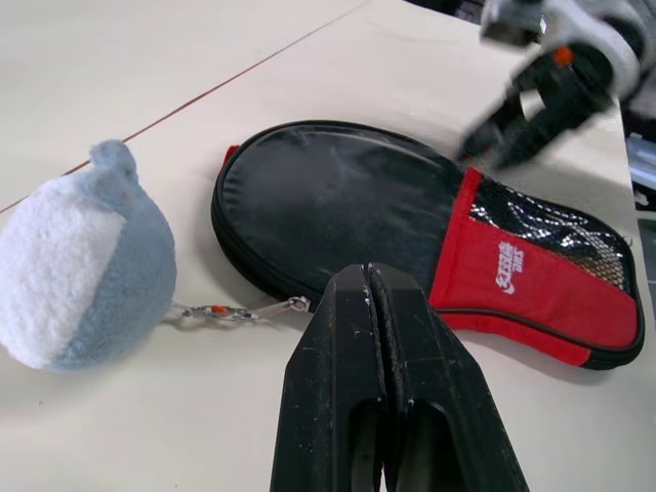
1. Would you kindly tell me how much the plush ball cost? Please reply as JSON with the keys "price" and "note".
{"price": null, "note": "The price can't be told from the photo."}
2. what depth is point (x=16, y=303) at
Report lengths in metres.
The depth is 0.130 m.
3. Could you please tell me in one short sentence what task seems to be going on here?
A robot seems to be reaching out to handle a zipped case on a table.
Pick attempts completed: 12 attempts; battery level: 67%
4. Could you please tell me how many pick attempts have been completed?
12 pick attempts have been completed.
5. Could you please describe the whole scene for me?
A black and red zipped case with a mesh panel lies on a pale surface, with a blue and white plush ball attached to its zip. Dark gripper fingers point in from the bottom edge, and another blurry mechanical arm or gripper is at the upper right. A thin reddish line runs across the surface behind the case.
6. What depth does the camera see point (x=537, y=217) at? Report lengths in metres.
About 0.285 m from the camera.
7. From where this photo was taken, how far away is the charm seen at (x=77, y=273)? Report lengths in metres.
Somewhere near 0.133 m.
